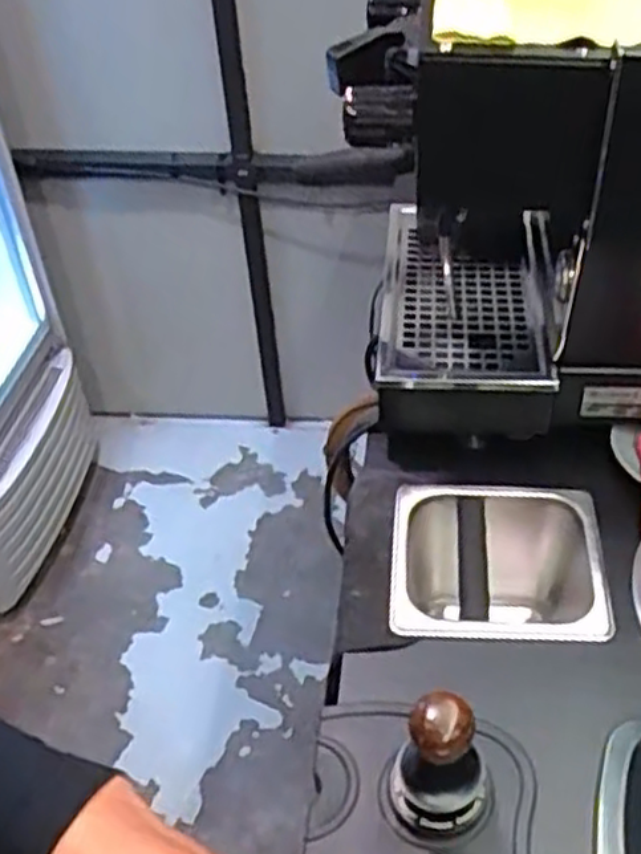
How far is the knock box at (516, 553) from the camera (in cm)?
78.0
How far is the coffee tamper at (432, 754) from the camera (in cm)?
55.1
